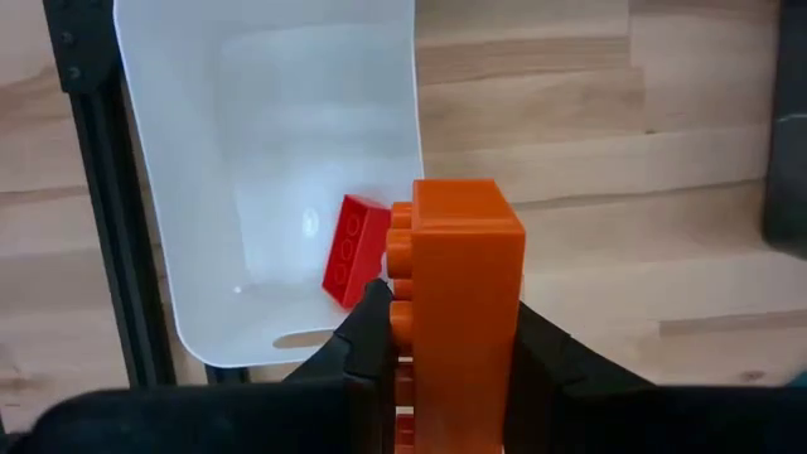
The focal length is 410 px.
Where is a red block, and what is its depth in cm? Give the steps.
Location: (366, 218)
Opposite edges: (343, 307), (370, 200)
Apparent size = sqrt((370 - 343)**2 + (307 - 200)**2) = 110 px
Physical size ~ 6.7 cm
Depth = focal length * physical size / apparent size = 410 * 6.7 / 110 = 25.0 cm
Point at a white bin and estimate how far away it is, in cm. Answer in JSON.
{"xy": [272, 80], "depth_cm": 26.3}
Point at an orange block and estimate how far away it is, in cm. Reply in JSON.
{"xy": [458, 254], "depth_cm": 7.3}
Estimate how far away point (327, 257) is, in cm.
28.0
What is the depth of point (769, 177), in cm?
27.0
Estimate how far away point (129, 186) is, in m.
0.27
